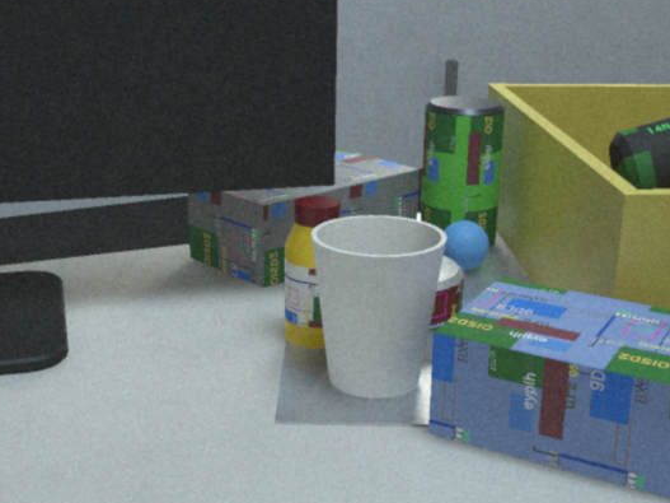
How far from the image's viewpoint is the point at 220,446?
58.0 centimetres

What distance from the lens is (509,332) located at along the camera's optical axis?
1.876 ft

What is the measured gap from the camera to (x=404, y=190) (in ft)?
2.932

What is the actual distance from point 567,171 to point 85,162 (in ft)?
1.080

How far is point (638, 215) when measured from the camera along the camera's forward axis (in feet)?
2.068

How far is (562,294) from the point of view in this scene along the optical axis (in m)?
0.628

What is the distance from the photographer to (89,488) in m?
0.537

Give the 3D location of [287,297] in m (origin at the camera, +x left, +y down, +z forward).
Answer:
(0.031, 0.030, 0.702)

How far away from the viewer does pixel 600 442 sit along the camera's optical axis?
542 mm

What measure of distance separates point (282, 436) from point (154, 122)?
0.244 metres

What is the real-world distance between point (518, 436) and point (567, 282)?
0.202m

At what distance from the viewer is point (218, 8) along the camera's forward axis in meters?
0.704

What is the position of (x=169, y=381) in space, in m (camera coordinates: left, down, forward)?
(0.102, 0.080, 0.656)

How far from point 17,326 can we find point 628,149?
0.460 meters

